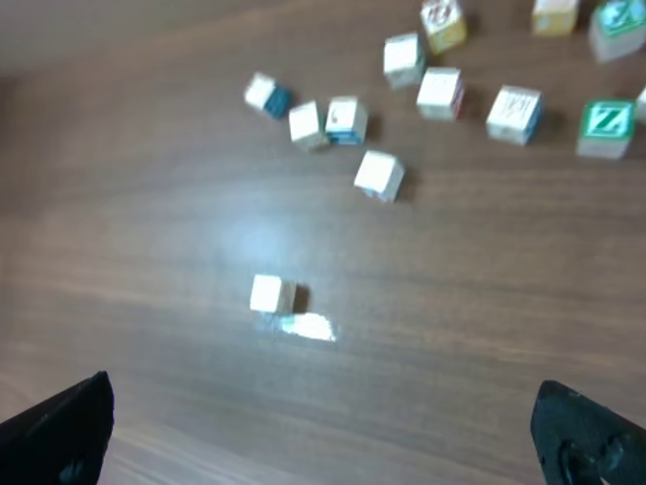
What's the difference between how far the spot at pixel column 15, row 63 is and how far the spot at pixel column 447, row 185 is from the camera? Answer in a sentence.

Seen from the camera, the spot at pixel column 15, row 63 lies further off than the spot at pixel column 447, row 185 by about 38.1 cm.

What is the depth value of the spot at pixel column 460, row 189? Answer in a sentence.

From the look of it, the spot at pixel column 460, row 189 is 37.5 cm from the camera.

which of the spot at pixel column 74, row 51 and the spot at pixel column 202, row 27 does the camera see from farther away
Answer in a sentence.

When the spot at pixel column 74, row 51 and the spot at pixel column 202, row 27 are compared by camera distance, the farther is the spot at pixel column 74, row 51.

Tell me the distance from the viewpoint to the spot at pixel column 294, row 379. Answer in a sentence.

From the viewpoint of this photo, the spot at pixel column 294, row 379 is 40.4 cm away.

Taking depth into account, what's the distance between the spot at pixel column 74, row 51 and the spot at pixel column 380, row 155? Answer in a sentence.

The straight-line distance between the spot at pixel column 74, row 51 and the spot at pixel column 380, row 155 is 59.9 cm.

